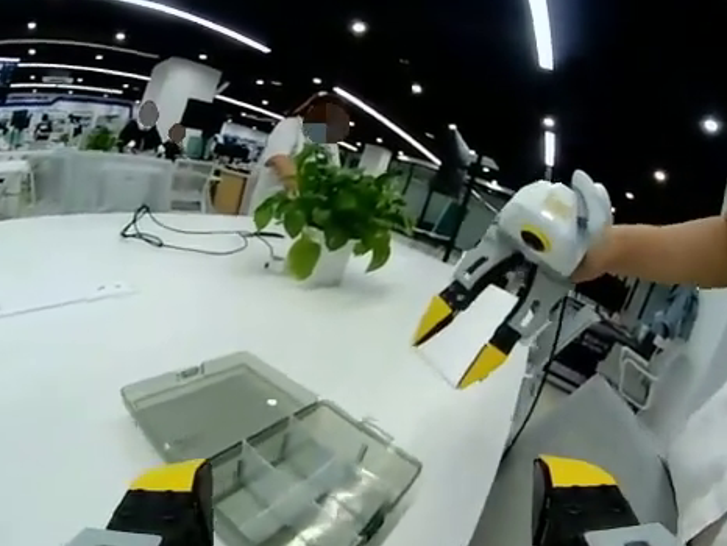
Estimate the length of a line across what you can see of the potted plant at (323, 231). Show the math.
Real span: about 26.4 cm
Edges: (292, 273), (367, 175)
Span in the image = sqrt((367 - 292)^2 + (273 - 175)^2) = 123 px
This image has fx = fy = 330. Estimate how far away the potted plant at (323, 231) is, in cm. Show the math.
Depth = focal length * real span / span in the image = 330 * 26.4 / 123 = 70.8 cm
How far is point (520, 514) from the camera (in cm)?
26.0
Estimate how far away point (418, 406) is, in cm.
43.6
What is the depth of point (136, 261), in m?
0.531
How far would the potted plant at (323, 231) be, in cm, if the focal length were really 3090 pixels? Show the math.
Depth = focal length * real span / span in the image = 3090 * 26.4 / 123 = 663.2 cm
